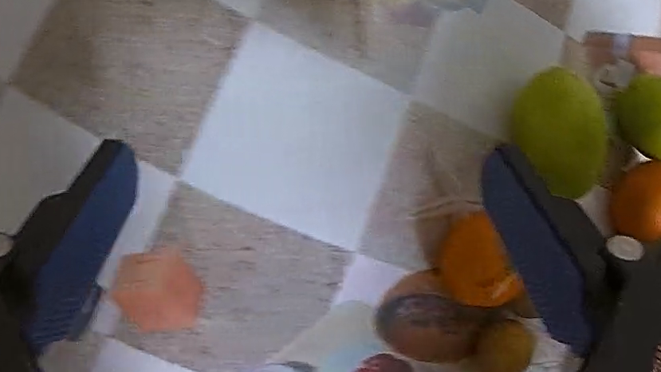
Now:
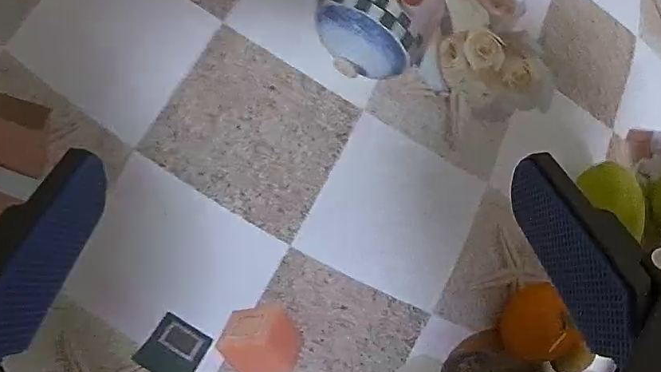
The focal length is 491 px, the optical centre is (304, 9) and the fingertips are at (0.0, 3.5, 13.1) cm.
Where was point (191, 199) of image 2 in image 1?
[66, 132]
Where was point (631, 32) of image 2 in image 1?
out of view
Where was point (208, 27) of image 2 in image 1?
out of view
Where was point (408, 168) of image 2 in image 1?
[316, 84]
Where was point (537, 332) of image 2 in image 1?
[483, 273]
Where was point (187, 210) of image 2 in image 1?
[61, 144]
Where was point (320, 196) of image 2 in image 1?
[208, 121]
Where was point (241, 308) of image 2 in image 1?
[130, 252]
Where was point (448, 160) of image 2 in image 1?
[360, 71]
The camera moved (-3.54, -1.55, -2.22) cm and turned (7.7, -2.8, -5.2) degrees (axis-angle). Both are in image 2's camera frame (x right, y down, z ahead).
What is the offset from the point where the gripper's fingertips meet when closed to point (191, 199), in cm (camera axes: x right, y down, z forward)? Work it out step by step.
Same point in image 1: (66, 132)
Lens distortion: too large to triangulate
Estimated depth ≈ 16.7 cm
Right of the camera ≈ -4.1 cm
Down from the camera ≈ 6.9 cm
From the fingertips = (right, down, depth) - fingertips = (-4.1, 6.9, 16.7) - (0.0, 3.5, 13.1) = (-4.1, 3.4, 3.6) cm
Would closing now pinch that exact spot? no
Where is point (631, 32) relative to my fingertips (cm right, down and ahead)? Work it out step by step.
Same point in image 1: out of view, so can't triangulate
Estimated depth ≈ 24.9 cm
Right of the camera ≈ 19.7 cm
Down from the camera ≈ 1.4 cm
From the fingertips = (right, down, depth) - fingertips = (19.7, 1.4, 24.9) - (0.0, 3.5, 13.1) = (19.7, -2.1, 11.8) cm
Would closing now pinch that exact spot? no
